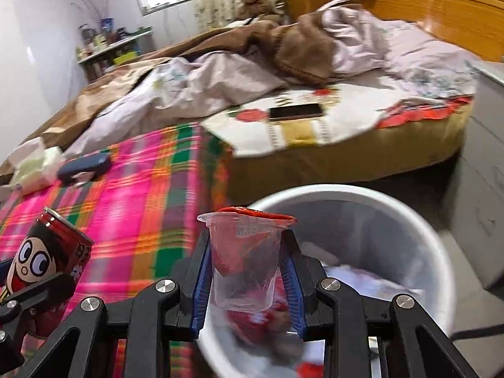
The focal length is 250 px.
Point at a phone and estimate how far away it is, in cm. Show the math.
Position in the image: (307, 109)
Edge pixels: (269, 114), (323, 109)
Size in pixels = √((323 − 269)² + (114 − 109)²) = 54 px
True size ≈ 15.4 cm
Depth = focal length × true size / size in pixels = 250 × 15.4 / 54 = 71.3 cm
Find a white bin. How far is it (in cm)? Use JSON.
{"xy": [366, 228], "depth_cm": 27.5}
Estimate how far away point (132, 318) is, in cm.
6.0
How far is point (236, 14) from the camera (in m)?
2.193
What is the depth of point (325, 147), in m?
0.589
